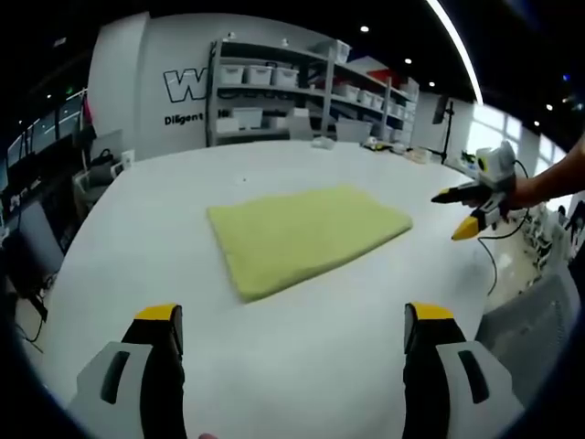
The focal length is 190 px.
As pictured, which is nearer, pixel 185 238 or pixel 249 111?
pixel 185 238

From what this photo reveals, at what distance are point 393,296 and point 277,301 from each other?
145 millimetres

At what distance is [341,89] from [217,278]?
3.21 m

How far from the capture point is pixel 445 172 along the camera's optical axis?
107.3 cm

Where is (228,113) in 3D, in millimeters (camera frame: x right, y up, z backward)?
(-905, 1412, -2233)

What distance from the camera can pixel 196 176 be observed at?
52.0 centimetres

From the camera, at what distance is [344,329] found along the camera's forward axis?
0.17 m

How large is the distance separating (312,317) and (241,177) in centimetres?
43.8

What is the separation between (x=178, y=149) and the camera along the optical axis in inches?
81.97

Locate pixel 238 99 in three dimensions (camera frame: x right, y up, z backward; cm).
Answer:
(-79.1, 162.7, -220.2)

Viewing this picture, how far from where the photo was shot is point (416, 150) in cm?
149.2

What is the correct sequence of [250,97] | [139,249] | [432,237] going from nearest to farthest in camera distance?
[139,249] < [432,237] < [250,97]

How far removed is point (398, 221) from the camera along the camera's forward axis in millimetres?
374

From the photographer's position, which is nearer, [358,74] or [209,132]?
[209,132]

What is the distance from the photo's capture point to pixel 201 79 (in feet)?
5.86

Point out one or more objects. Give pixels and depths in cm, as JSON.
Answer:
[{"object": "folded yellow cloth", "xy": [306, 236], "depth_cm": 30.6}, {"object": "white table", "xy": [137, 265], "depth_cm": 20.9}]

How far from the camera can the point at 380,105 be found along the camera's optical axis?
2.90 metres

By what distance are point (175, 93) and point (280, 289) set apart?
2.66 meters
